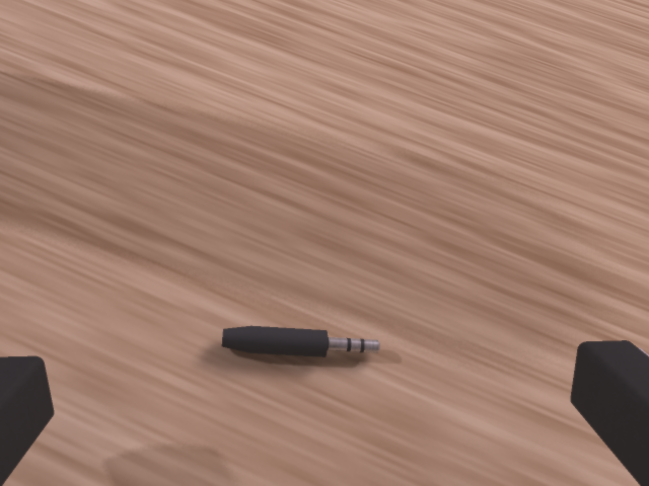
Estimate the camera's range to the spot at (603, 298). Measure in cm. 16.2
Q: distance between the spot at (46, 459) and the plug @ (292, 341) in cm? 6.1
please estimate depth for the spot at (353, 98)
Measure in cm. 19.3
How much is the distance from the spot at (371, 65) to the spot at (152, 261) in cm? 11.7
